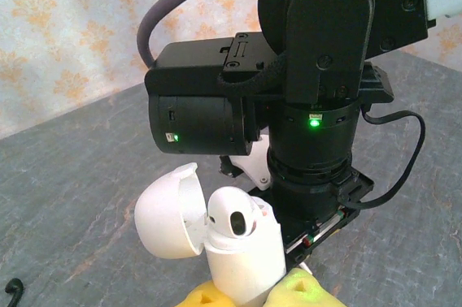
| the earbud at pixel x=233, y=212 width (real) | 0.5 inches. |
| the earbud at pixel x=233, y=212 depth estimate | 3.0 inches. |
